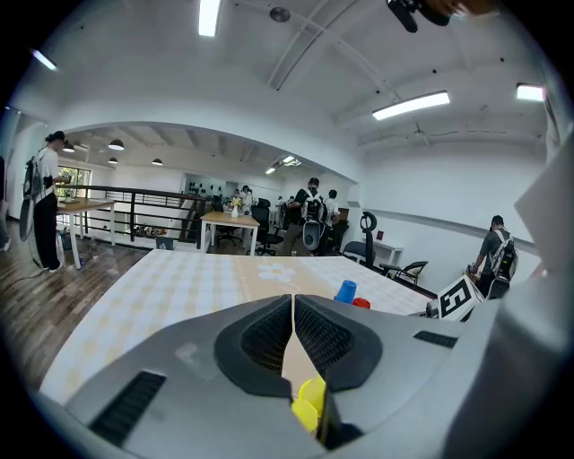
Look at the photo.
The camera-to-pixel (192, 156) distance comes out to 12 ft.
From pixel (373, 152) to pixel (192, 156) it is 19 ft.
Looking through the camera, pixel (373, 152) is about 10 ft away.
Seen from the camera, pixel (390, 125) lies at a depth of 6 ft.
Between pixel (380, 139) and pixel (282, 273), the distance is 12 ft.
